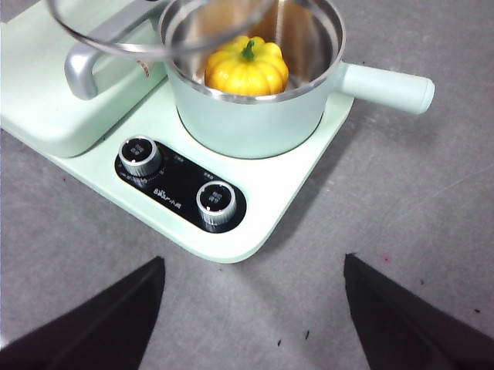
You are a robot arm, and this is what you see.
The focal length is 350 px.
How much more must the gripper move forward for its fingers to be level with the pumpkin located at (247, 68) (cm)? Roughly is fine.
23 cm or so.

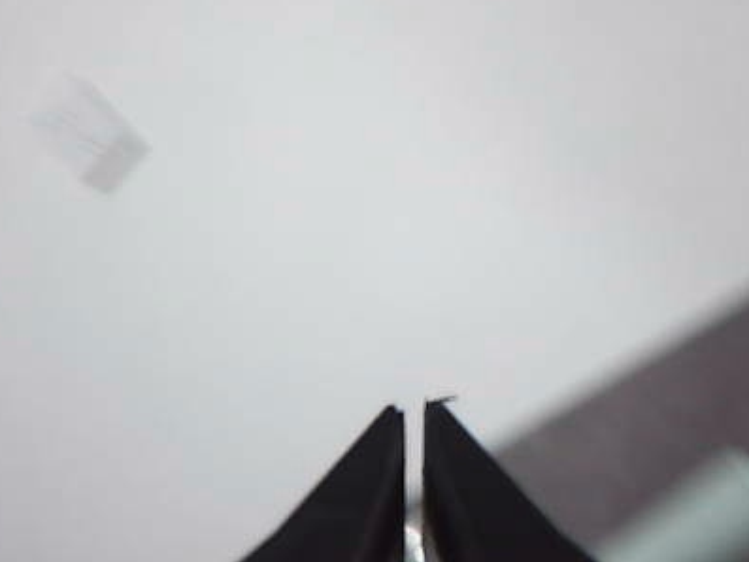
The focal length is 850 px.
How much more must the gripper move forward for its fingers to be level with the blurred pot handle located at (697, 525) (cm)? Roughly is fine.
16 cm or so.

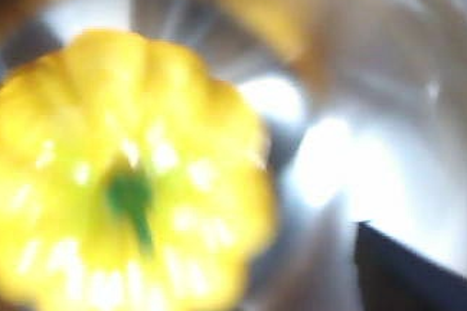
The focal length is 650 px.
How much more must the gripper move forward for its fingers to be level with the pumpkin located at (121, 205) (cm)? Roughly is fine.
3 cm or so.

